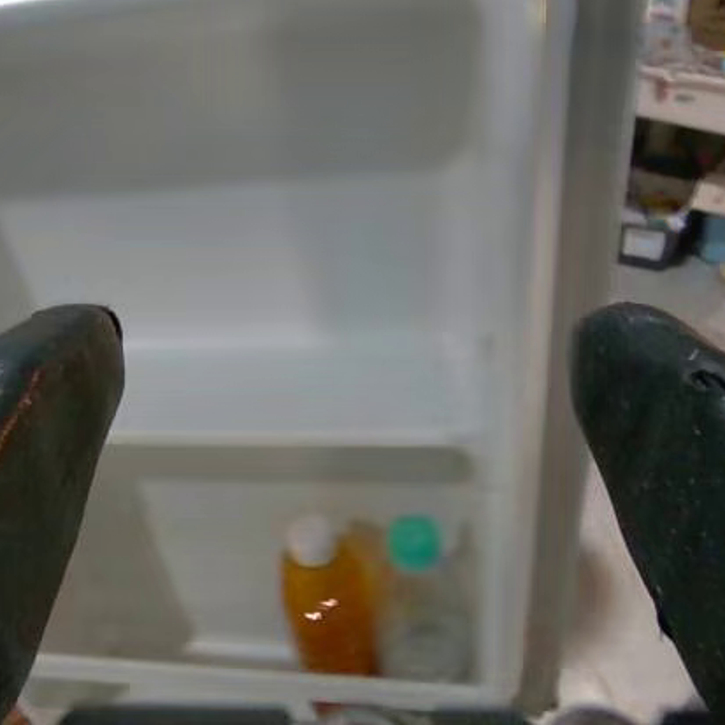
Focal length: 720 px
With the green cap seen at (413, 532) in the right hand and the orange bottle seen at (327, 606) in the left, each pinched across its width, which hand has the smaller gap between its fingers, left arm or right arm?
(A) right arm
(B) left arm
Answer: (A)
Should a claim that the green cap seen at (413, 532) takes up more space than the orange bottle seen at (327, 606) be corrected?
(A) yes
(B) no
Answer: (A)
